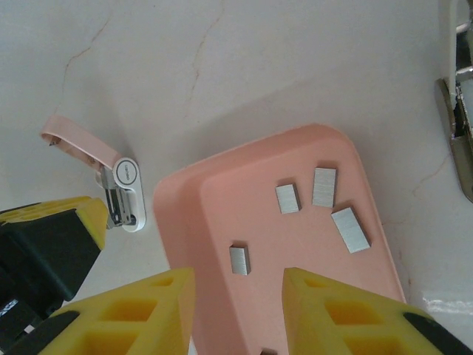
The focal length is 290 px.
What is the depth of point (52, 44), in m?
0.29
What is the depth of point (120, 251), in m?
0.28
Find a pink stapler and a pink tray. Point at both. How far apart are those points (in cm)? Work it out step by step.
Pink stapler: at (117, 171), depth ~ 23.5 cm
Pink tray: at (219, 203), depth ~ 21.4 cm
Offset in the image plane ~ 8.7 cm
Depth offset = 23.5 - 21.4 = 2.1 cm
Straight-line distance = sqrt(offset in the image plane**2 + depth offset**2) = sqrt(8.7**2 + 2.1**2) = 8.9 cm
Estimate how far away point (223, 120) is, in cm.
20.5
